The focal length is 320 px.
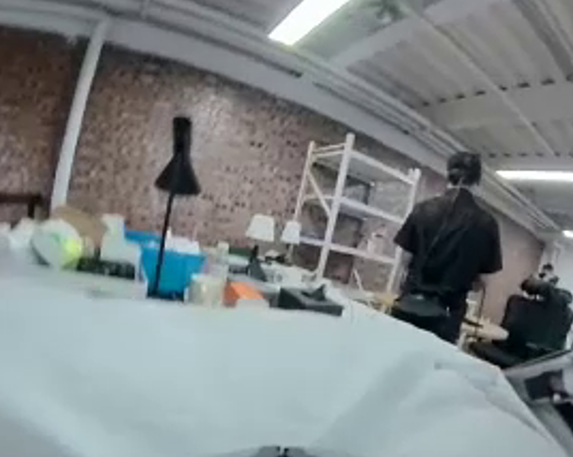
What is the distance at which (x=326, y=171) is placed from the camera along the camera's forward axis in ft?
11.242

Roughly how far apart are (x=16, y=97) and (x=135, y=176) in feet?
3.974

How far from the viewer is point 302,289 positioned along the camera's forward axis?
1.025 m

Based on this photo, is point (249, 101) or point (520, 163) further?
point (520, 163)

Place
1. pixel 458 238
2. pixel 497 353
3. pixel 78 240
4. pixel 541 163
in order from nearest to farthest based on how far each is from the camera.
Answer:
pixel 78 240 → pixel 458 238 → pixel 497 353 → pixel 541 163

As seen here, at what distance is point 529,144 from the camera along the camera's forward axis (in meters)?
3.807

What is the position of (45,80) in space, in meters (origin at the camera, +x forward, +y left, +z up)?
(2.231, 1.917, 1.296)

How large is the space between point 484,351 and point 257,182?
2.692m

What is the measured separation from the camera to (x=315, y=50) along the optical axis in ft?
9.867

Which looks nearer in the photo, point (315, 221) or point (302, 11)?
point (302, 11)

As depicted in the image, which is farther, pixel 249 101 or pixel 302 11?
pixel 249 101

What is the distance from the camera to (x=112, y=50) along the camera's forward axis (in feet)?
8.077

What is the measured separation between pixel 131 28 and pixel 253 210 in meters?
1.962

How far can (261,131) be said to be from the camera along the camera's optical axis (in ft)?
10.232

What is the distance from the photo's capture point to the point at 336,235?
3.596 metres

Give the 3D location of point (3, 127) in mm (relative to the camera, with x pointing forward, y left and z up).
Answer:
(2088, 2223, 914)

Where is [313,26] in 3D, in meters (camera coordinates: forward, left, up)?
(1.987, -0.176, 1.305)

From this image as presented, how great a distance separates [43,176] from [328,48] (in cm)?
265.1

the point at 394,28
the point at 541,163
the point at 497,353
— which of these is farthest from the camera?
the point at 541,163

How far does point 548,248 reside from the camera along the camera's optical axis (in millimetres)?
5093

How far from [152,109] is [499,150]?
14.838ft

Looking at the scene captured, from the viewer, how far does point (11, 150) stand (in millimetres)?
2131

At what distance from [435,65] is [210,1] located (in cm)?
213.6
